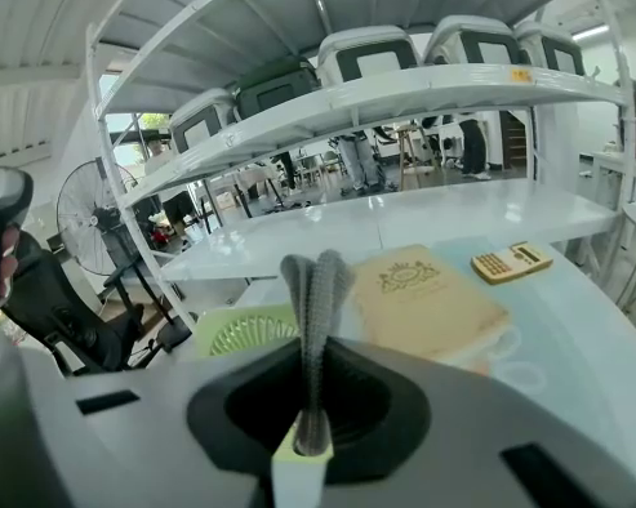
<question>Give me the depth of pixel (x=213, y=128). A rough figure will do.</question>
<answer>Estimated at 0.56 m.</answer>
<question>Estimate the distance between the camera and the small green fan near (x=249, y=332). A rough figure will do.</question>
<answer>Depth: 0.15 m.</answer>
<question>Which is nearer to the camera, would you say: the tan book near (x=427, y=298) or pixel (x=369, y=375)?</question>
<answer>Pixel (x=369, y=375) is nearer.</answer>
